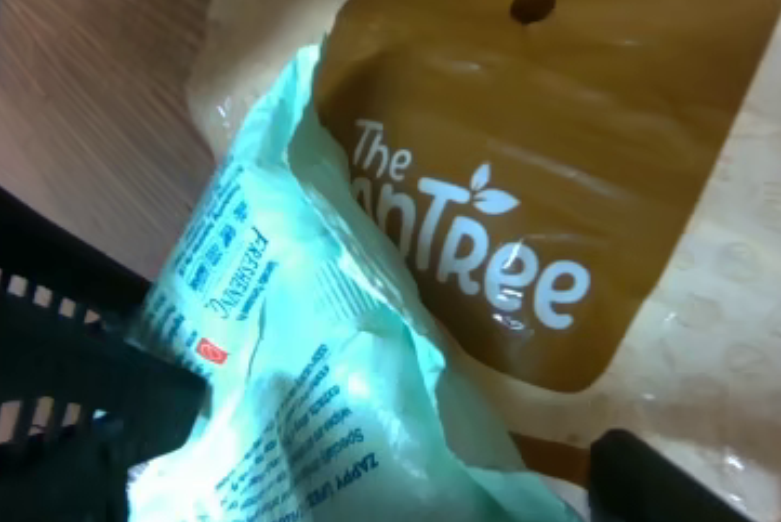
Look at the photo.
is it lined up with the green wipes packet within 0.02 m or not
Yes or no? Yes.
